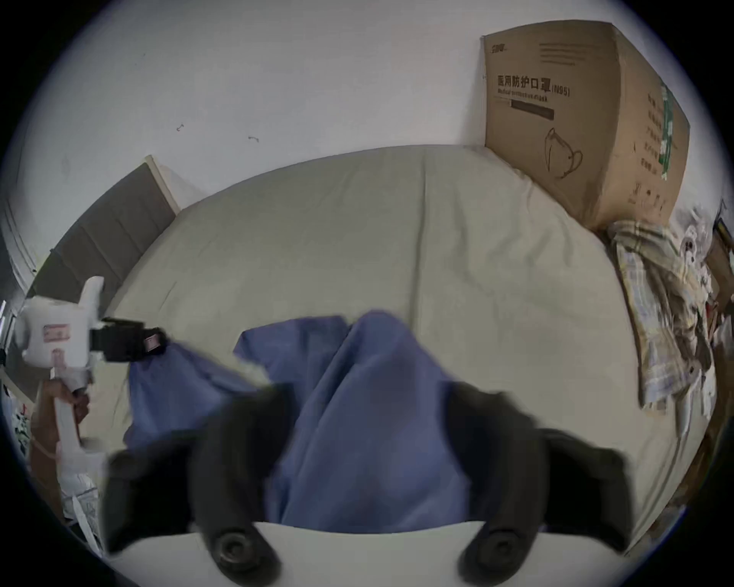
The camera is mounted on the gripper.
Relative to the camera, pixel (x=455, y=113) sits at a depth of 23.1 inches.
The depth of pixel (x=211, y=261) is 14.9 inches.
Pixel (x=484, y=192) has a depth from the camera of 15.4 inches.
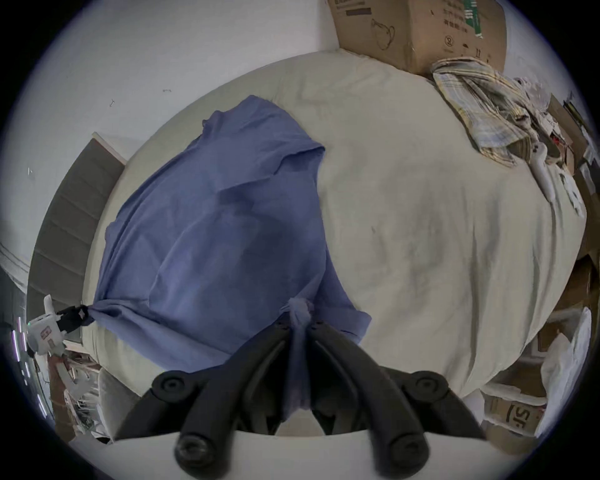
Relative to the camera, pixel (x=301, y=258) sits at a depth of 6.2 inches.
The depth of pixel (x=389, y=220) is 5.8 inches.
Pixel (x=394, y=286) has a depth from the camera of 4.9 inches.
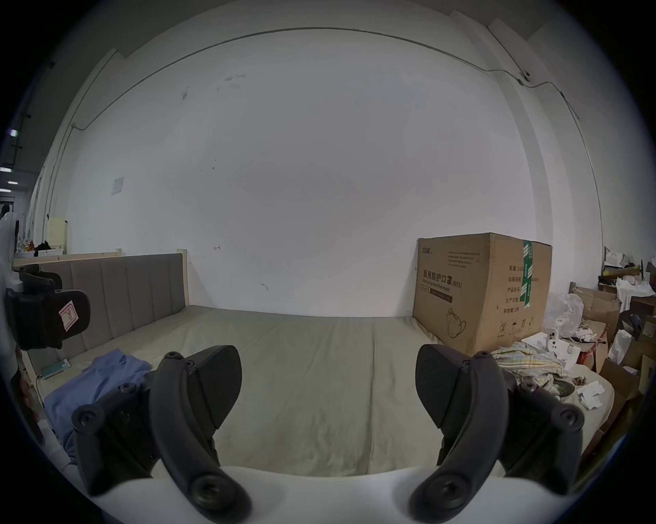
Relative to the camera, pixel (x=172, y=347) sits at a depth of 21.9 inches.
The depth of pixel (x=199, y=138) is 41.2 inches.
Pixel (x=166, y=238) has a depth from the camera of 43.1 inches.
